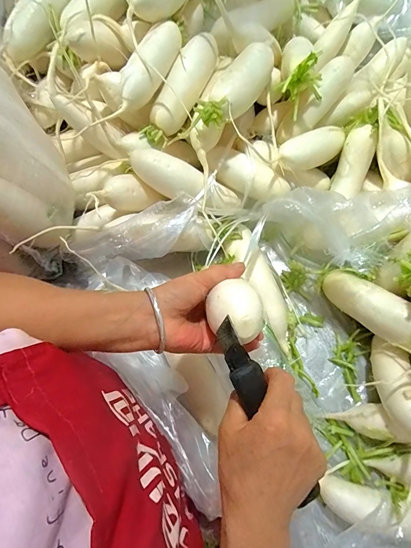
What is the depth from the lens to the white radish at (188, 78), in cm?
48.7
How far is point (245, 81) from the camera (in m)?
0.423
